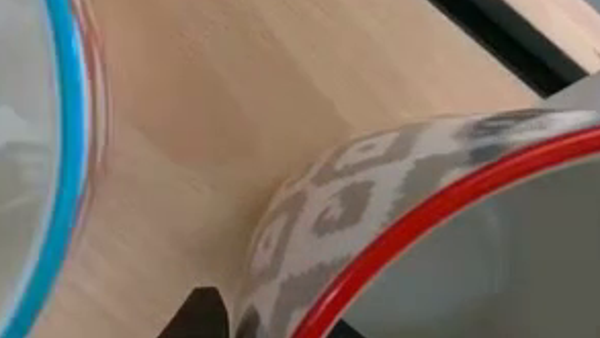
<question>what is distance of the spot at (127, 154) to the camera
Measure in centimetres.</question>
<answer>16.8</answer>
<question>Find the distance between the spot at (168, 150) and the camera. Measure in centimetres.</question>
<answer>17.0</answer>
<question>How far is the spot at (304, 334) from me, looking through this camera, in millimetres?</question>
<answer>70</answer>
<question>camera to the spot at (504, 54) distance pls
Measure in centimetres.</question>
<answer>19.9</answer>
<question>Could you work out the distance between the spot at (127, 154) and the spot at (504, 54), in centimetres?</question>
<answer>10.8</answer>
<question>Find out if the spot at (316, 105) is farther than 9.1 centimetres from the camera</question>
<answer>yep</answer>
